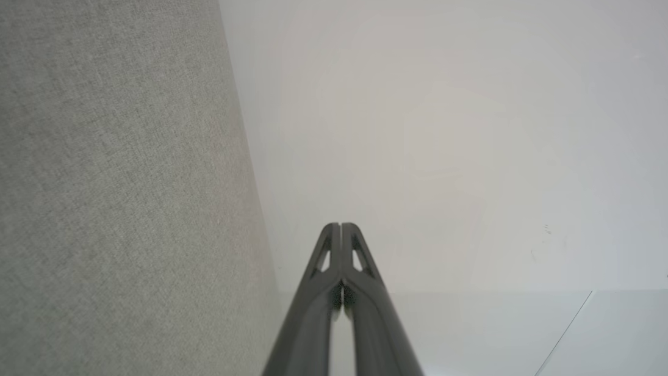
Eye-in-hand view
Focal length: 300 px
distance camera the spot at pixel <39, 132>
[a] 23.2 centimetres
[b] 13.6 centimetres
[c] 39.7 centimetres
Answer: b
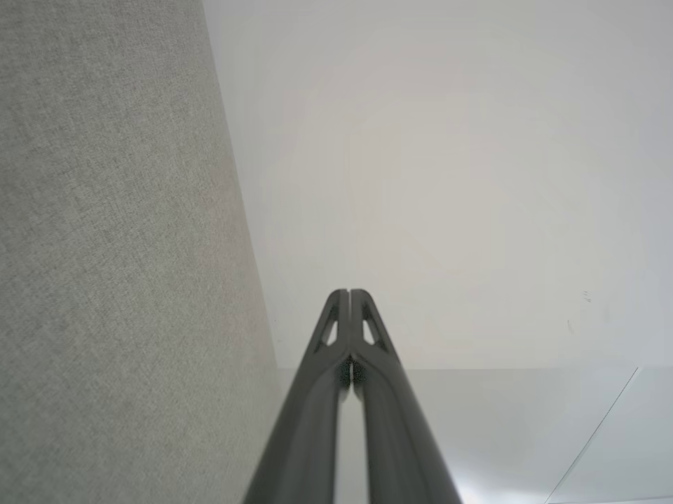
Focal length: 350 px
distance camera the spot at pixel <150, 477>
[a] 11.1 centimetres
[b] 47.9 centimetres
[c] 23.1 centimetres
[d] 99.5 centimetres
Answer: c
